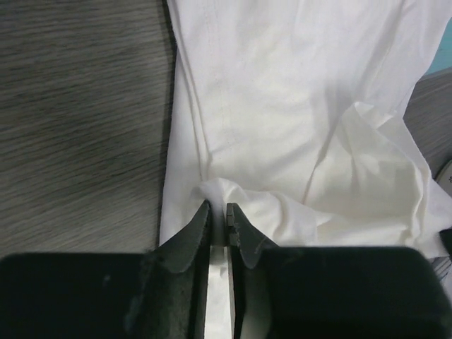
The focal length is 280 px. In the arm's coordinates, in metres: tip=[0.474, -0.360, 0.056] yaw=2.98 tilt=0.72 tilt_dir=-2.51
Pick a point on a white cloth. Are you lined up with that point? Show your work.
White cloth: at (292, 91)
Where the gripper would land, going straight down: (220, 204)
Gap right in the image ≈ 0.064 m
Gap up in the image ≈ 0.054 m
Image right, in the arm's axes = (cos(yaw), sin(yaw)) = (cos(2.98), sin(2.98)) = (-0.987, 0.161)
Image up, in the arm's axes = (-sin(yaw), cos(yaw)) = (-0.161, -0.987)
Move = gap right × image right + gap up × image up = 0.064 × (-0.987, 0.161) + 0.054 × (-0.161, -0.987) = (-0.072, -0.043) m
New position = tip + move = (0.474, -0.360) + (-0.072, -0.043) = (0.402, -0.403) m
Length of the move = √((-0.072)² + (-0.043)²) = 0.084 m
Lined up (within 0.02 m)? 0.084 ≥ 0.02, so no
